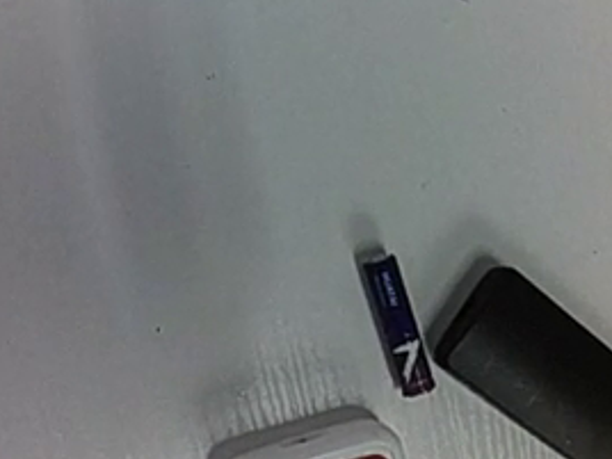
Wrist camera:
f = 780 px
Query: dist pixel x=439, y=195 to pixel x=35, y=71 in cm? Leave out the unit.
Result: 12.9
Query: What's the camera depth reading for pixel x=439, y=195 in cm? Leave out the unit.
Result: 24.4
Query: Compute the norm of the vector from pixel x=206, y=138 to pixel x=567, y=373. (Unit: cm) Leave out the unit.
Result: 13.6
